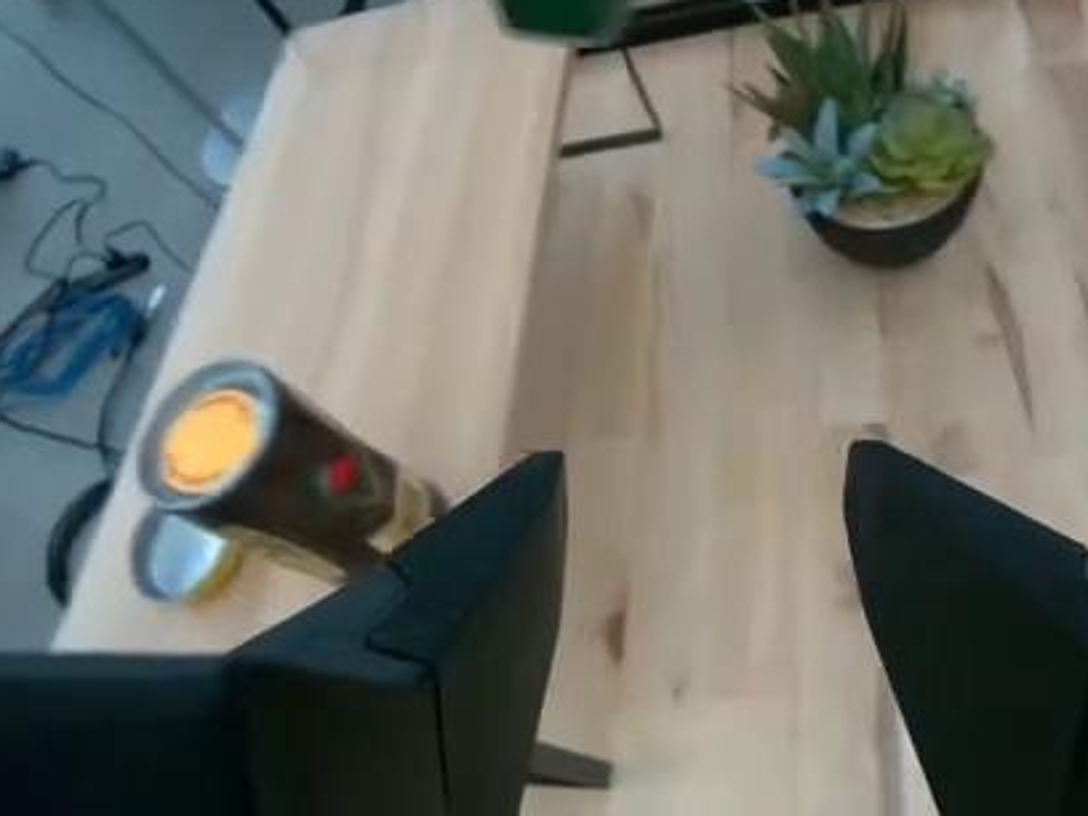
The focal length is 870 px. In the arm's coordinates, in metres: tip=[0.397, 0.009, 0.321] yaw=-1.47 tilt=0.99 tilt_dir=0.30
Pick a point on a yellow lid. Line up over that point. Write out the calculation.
Yellow lid: at (209, 441)
Spot straight below the gripper: (883, 811)
Error right in the picture ≈ -0.161 m
Error up in the picture ≈ 0.072 m
Picture right, in the arm's axes = (cos(yaw), sin(yaw)) = (cos(-1.47), sin(-1.47)) = (0.101, -0.995)
Picture up, in the arm's axes = (-sin(yaw), cos(yaw)) = (0.995, 0.101)
Move = error right * picture right + error up * picture up = -0.161 * (0.101, -0.995) + 0.072 * (0.995, 0.101) = (0.055, 0.167) m
Target = tip + move = (0.397, 0.009) + (0.055, 0.167) = (0.452, 0.176) m
Distance to move = sqrt(0.055^2 + 0.167^2) = 0.176 m
Already lined up (within 0.02 m)? 0.176 >= 0.02, so no
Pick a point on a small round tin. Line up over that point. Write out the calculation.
Small round tin: at (185, 561)
Spot straight below the gripper: (883, 811)
Error right in the picture ≈ -0.250 m
Error up in the picture ≈ 0.080 m
Picture right, in the arm's axes = (cos(yaw), sin(yaw)) = (cos(-1.47), sin(-1.47)) = (0.101, -0.995)
Picture up, in the arm's axes = (-sin(yaw), cos(yaw)) = (0.995, 0.101)
Move = error right * picture right + error up * picture up = -0.250 * (0.101, -0.995) + 0.080 * (0.995, 0.101) = (0.054, 0.257) m
Target = tip + move = (0.397, 0.009) + (0.054, 0.257) = (0.451, 0.266) m
Distance to move = sqrt(0.054^2 + 0.257^2) = 0.263 m
Already lined up (within 0.02 m)? 0.263 >= 0.02, so no
